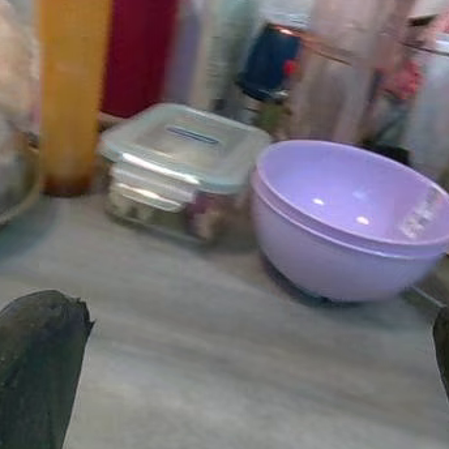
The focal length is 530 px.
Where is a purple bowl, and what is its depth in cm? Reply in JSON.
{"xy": [354, 218], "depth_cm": 41.2}
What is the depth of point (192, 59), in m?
0.62
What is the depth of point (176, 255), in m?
0.40
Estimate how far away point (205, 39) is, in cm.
58.9
